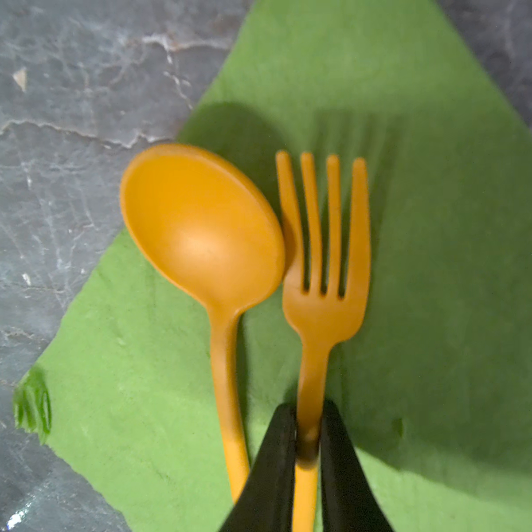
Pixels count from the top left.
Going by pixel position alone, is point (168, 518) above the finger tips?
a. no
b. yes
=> a
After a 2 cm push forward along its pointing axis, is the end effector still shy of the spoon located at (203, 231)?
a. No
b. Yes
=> a
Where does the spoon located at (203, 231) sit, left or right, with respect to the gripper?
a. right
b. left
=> b
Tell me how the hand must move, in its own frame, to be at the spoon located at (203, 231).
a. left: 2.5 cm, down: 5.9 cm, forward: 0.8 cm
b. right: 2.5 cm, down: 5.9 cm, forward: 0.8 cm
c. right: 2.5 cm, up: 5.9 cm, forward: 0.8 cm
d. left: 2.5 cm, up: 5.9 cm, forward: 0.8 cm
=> d
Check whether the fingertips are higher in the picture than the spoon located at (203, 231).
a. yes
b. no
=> b
